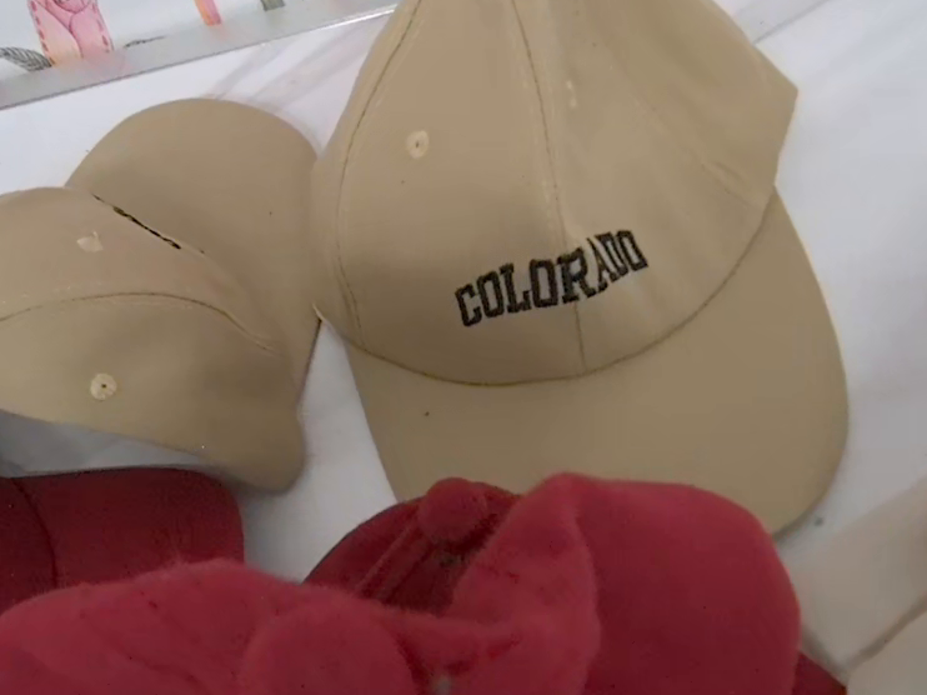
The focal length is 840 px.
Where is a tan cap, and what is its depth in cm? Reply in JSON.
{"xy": [569, 294], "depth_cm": 28.1}
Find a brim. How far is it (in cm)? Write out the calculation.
Position in the image: (718, 408)
Endpoints: (400, 497), (835, 342)
Span in pixels = √((835 − 400)² + (497 − 342)²) = 462 px
Real span ≈ 16.5 cm
Depth = focal length × real span ÷ span in pixels = 840 × 16.5 ÷ 462 = 30.0 cm
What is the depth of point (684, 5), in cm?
29.0
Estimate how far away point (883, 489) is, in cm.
28.2
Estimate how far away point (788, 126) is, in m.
0.324
